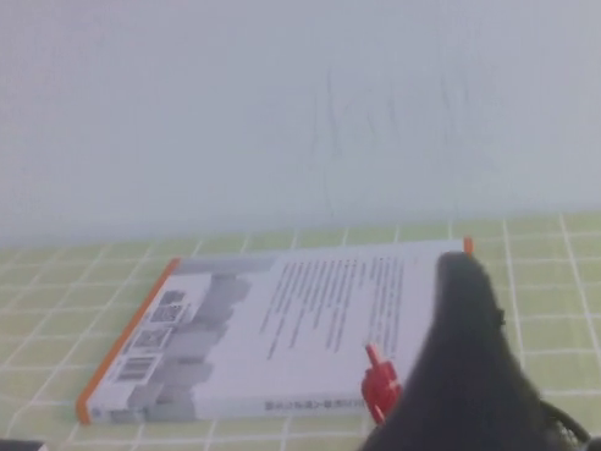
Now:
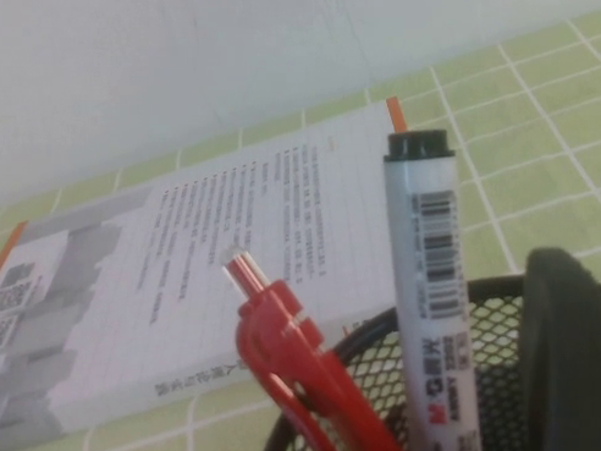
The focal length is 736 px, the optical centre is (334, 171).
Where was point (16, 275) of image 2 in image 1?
[171, 298]
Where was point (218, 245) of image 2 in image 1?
[321, 316]
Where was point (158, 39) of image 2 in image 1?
[305, 148]
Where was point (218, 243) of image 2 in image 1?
[321, 315]
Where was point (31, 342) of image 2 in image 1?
[181, 350]
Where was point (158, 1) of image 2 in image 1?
[313, 123]
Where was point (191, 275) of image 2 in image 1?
[299, 333]
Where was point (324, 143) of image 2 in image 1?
[410, 260]
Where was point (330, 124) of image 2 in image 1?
[418, 245]
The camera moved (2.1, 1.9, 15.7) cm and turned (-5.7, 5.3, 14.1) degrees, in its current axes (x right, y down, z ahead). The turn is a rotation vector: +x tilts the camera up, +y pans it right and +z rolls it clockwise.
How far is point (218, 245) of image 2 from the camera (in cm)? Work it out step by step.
In image 1: (321, 316)
Lens distortion: small
Corrected for the turn = (321, 316) rotated by (5.7, -5.3, -14.1) degrees = (280, 249)
Parallax in x = 280 − 218 = 62 px
Pixels from centre = 280 − 334 = -54 px
Depth = (focal length × move right − pixels from centre × move ahead) ÷ parallax = (736 × 2.1 − (-54) × 15.7) ÷ 62 = (1545.6 − (-847.8)) ÷ 62 = 2393.4 ÷ 62 = 38.6 cm
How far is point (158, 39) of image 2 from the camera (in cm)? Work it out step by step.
In image 1: (305, 148)
Lens distortion: small
Corrected for the turn = (305, 148) rotated by (5.7, -5.3, -14.1) degrees = (223, 91)
Parallax in x = 223 − 158 = 65 px
Pixels from centre = 223 − 334 = -111 px
Depth = (focal length × move right − pixels from centre × move ahead) ÷ parallax = (736 × 2.1 − (-111) × 15.7) ÷ 65 = (1545.6 − (-1742.7)) ÷ 65 = 3288.3 ÷ 65 = 50.6 cm
